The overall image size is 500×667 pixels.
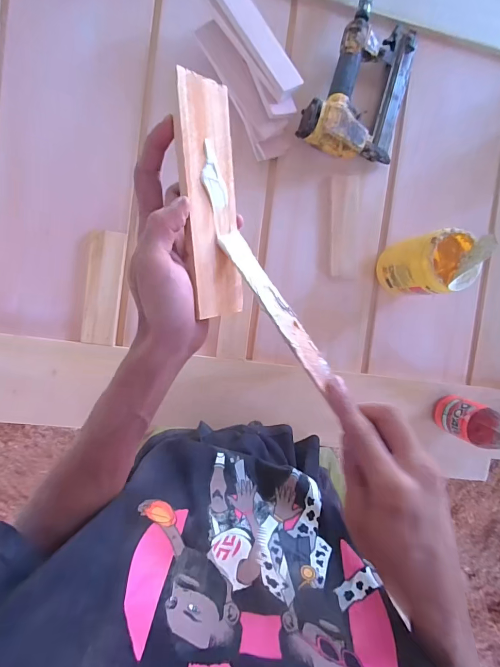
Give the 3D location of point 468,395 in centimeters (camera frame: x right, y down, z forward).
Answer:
(41.9, 11.8, 67.4)

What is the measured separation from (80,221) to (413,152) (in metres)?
0.60

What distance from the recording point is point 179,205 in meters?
0.25

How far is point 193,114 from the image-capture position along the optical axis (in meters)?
0.26

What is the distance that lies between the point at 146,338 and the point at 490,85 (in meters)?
0.81

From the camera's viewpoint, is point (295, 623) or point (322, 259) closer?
point (295, 623)

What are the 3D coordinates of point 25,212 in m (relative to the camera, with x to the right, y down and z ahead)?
(-0.345, -0.186, 0.541)

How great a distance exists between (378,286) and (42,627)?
0.62 meters

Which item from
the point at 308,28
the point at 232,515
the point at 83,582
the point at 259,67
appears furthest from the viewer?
the point at 308,28

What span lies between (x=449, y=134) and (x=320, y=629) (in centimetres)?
77.6

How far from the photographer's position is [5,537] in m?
0.28

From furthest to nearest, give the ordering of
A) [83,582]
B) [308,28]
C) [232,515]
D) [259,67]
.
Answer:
[308,28] > [259,67] > [232,515] > [83,582]

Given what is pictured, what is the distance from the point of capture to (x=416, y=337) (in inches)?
26.02

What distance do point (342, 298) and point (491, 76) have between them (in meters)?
0.51

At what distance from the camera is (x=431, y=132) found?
2.130ft

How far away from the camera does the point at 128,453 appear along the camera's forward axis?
0.31m

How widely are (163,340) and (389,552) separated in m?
0.23

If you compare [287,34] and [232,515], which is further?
[287,34]

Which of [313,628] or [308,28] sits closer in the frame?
[313,628]

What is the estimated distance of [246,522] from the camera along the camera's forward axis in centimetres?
37.6

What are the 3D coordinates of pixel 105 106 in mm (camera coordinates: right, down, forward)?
(-234, -368, 571)

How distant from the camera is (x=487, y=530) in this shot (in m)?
1.70

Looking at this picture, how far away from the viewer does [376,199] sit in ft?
2.07
